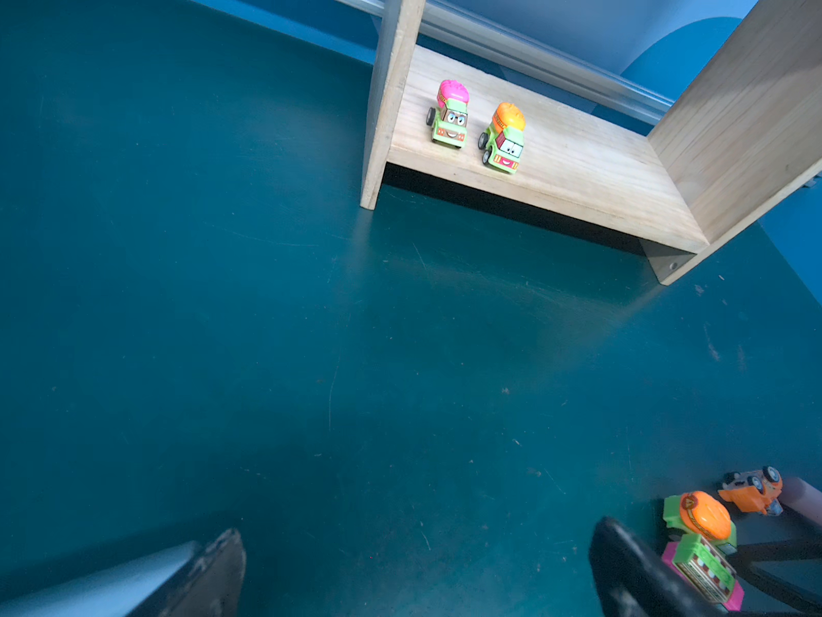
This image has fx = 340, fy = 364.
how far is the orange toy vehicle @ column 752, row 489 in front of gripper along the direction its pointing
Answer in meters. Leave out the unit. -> 0.136
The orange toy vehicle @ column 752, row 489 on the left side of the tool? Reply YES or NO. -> NO
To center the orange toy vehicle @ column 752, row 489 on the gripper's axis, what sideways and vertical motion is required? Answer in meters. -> right 0.279; down 0.140
